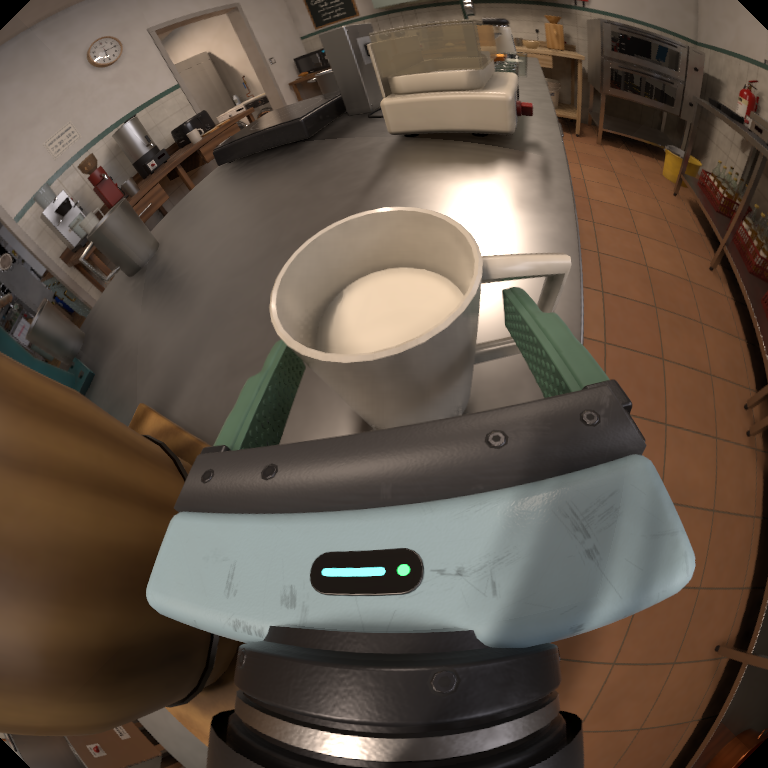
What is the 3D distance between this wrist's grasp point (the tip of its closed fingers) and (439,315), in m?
0.021

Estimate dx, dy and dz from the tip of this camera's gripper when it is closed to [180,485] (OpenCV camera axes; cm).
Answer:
(-12.6, 8.6, 0.1)

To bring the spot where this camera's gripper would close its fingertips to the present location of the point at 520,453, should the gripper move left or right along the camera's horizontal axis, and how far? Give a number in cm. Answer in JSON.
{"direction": "right", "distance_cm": 1.9}

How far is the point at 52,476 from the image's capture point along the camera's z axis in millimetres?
66

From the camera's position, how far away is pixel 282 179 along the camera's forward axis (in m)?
0.453

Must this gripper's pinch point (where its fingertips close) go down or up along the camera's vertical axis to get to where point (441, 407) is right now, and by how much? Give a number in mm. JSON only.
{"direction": "down", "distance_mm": 38}

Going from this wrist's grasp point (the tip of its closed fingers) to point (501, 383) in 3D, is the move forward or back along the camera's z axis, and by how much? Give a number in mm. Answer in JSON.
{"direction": "forward", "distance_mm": 46}

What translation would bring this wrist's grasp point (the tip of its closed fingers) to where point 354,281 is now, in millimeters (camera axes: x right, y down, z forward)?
(-23, -31, 21)

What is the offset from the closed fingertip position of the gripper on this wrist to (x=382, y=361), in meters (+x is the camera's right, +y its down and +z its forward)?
(-0.007, 0.020, -0.051)

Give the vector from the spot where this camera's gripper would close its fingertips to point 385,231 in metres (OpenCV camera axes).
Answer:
(-0.006, -0.051, -0.003)

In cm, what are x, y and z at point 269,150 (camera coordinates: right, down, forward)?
(-28.6, -58.4, 59.9)

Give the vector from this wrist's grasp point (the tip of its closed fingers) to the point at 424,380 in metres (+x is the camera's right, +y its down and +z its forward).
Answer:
(0.009, 0.025, -0.031)

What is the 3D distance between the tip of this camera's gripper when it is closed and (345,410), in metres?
0.085

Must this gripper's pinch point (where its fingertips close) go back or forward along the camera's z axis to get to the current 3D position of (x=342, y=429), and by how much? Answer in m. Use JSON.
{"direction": "forward", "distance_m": 0.059}

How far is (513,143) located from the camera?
352mm

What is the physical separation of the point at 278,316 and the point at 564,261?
12.2 centimetres

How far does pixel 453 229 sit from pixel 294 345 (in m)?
0.082

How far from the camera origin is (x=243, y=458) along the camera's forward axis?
74 mm

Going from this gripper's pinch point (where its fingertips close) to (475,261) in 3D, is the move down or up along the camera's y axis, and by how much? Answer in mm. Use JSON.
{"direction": "up", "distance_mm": 19}

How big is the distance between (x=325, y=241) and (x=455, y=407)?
0.111 meters
